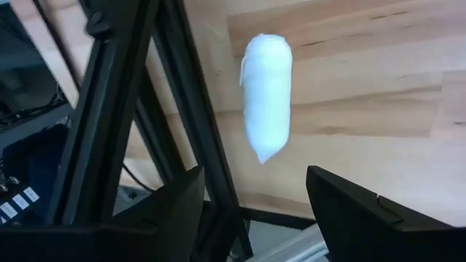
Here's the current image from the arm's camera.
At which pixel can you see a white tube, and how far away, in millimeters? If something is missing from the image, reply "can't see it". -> (266, 96), 142 millimetres
